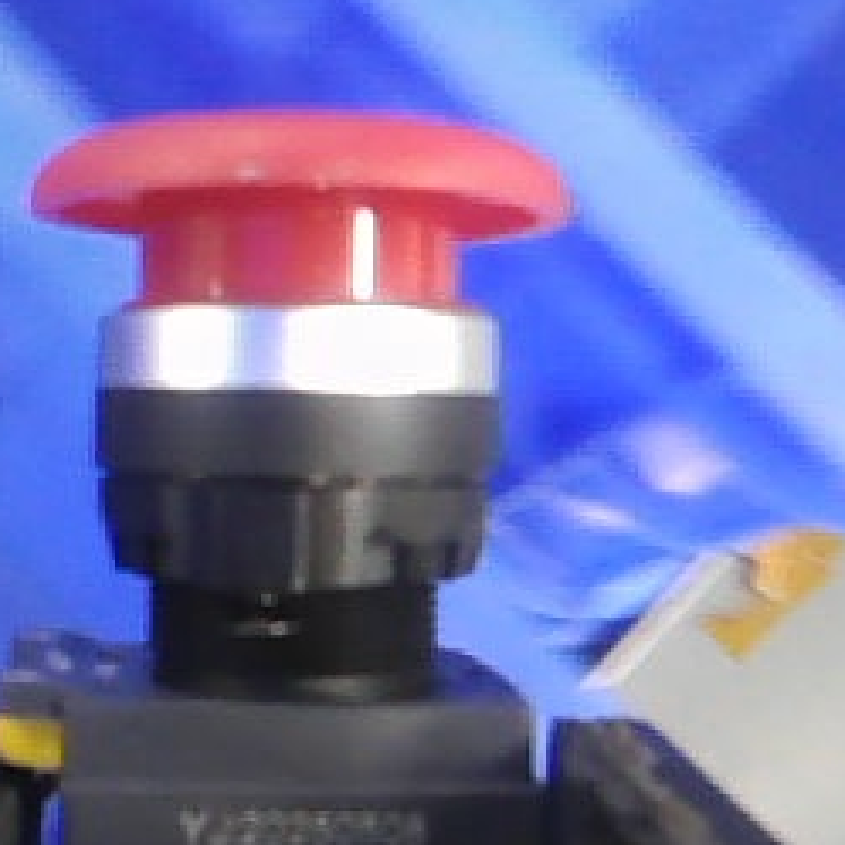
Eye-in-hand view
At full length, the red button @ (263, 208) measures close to 1.4 in.
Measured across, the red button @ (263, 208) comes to 0.5 in.
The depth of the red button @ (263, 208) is 4.0 in.
